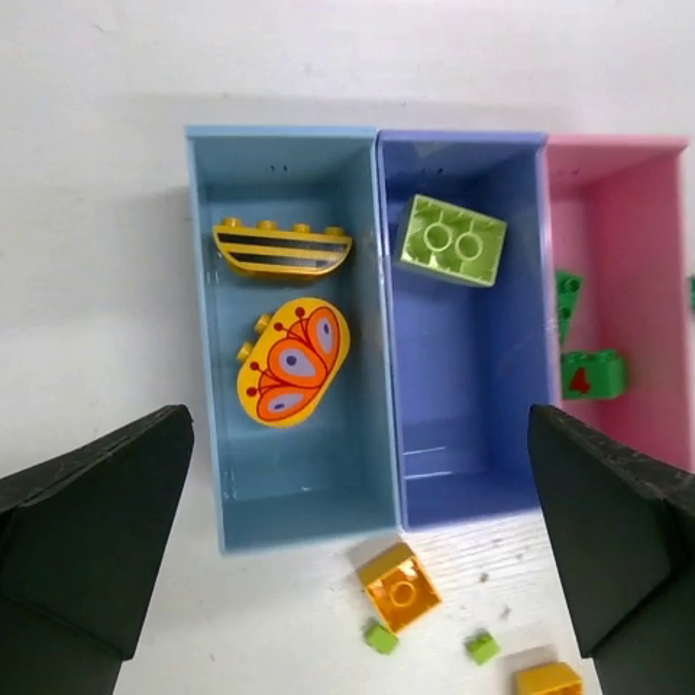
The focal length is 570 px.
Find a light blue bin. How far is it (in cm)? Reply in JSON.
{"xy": [317, 478], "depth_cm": 29.9}
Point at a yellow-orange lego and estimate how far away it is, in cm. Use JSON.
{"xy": [397, 585], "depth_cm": 29.4}
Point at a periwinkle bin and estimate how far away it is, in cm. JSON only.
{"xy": [475, 348], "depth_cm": 31.6}
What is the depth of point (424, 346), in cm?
31.0
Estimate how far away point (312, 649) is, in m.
0.305
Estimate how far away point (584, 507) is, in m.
0.110
